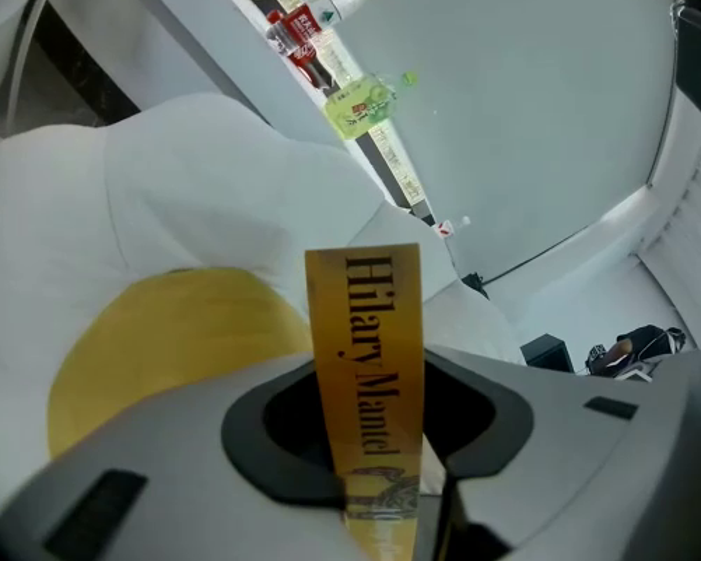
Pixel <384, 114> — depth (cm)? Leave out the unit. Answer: 31.1
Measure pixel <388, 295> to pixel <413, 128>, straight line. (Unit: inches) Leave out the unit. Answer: 24.4
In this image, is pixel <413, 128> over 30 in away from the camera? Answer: no
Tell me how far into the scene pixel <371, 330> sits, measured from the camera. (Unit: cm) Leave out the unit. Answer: 7.5
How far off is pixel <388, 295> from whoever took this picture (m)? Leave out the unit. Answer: 0.072
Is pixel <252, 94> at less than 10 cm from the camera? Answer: no
